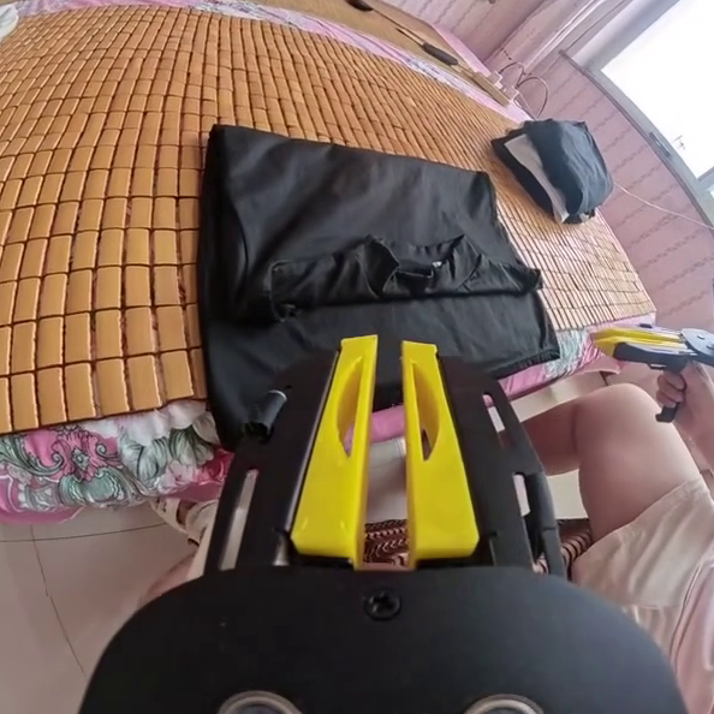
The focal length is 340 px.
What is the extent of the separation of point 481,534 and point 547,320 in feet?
1.914

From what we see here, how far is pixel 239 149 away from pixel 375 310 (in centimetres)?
26.3

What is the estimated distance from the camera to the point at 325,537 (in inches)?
2.50

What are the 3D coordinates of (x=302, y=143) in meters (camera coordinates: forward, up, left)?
(0.421, 0.301, 0.085)

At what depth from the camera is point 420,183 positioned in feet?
1.653

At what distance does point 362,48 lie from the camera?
768mm

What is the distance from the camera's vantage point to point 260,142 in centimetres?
37.9

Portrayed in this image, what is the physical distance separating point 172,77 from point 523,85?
8.373 feet

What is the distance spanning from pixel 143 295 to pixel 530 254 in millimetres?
691

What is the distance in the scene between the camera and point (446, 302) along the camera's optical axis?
0.441m

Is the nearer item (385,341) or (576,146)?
(385,341)

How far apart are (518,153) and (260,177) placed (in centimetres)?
79.1

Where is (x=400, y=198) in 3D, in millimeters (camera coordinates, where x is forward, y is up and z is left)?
(467, 236, -62)

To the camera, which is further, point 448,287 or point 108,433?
point 448,287

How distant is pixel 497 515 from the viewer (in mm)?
64

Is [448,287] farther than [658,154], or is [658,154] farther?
[658,154]

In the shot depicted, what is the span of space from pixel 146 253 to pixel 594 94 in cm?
265.0

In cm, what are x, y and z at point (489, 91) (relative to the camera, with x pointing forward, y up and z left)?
(118.2, 123.0, -58.8)

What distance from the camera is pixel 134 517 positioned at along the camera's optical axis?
2.125 feet

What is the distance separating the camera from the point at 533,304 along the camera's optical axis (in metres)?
0.538

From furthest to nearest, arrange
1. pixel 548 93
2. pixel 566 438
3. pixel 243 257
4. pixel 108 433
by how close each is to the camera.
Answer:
pixel 548 93 > pixel 566 438 > pixel 243 257 > pixel 108 433

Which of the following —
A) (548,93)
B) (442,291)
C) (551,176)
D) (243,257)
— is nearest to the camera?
(243,257)

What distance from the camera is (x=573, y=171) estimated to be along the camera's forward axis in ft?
2.268
